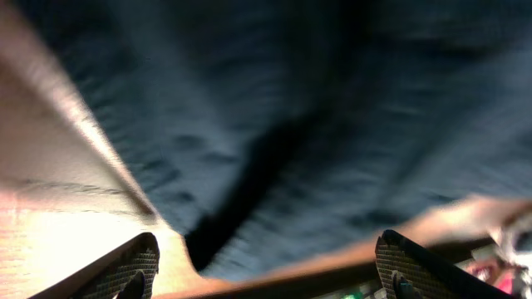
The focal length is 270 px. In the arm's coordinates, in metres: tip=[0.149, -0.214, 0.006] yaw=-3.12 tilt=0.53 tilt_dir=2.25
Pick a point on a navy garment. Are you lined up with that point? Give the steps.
Navy garment: at (305, 117)
Spot straight below the gripper: (250, 203)
Gap right in the image ≈ 0.020 m
Gap up in the image ≈ 0.038 m
Image right, in the arm's axes = (cos(yaw), sin(yaw)) = (cos(-3.12), sin(-3.12)) = (-1.000, -0.022)
Image up, in the arm's axes = (-sin(yaw), cos(yaw)) = (0.022, -1.000)
Move = gap right · image right + gap up · image up = 0.020 · (-1.000, -0.022) + 0.038 · (0.022, -1.000) = (-0.019, -0.038) m
New position = tip + move = (0.149, -0.214) + (-0.019, -0.038) = (0.130, -0.252) m
Length of the move = √((-0.019)² + (-0.038)²) = 0.042 m
Lined up (within 0.02 m)? 0.042 ≥ 0.02, so no
